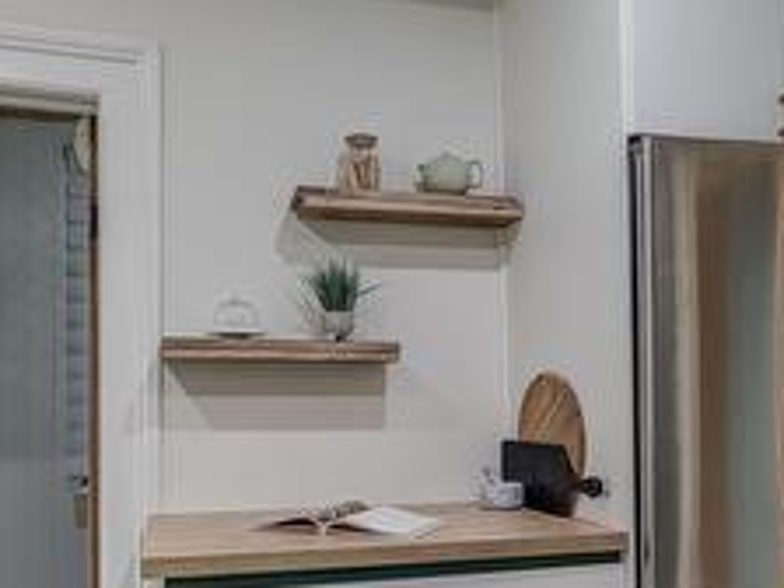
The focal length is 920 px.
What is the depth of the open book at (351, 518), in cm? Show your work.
Opposite edges: (265, 522), (434, 530)
Physical size ≈ 38.3 cm
Apparent size = √((434 - 265)² + (530 - 522)²) = 169 px
Depth = focal length × physical size / apparent size = 920 × 38.3 / 169 = 208.5 cm
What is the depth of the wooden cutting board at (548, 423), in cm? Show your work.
Opposite edges: (535, 373), (583, 476)
Physical size ≈ 29.4 cm
Apparent size = √((583 - 535)² + (476 - 373)²) = 114 px
Depth = focal length × physical size / apparent size = 920 × 29.4 / 114 = 237.3 cm
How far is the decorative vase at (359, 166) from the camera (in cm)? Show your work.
Opposite edges: (359, 132), (359, 193)
Physical size ≈ 16.6 cm
Apparent size = 193 - 132 = 61 px
Depth = focal length × physical size / apparent size = 920 × 16.6 / 61 = 250.4 cm
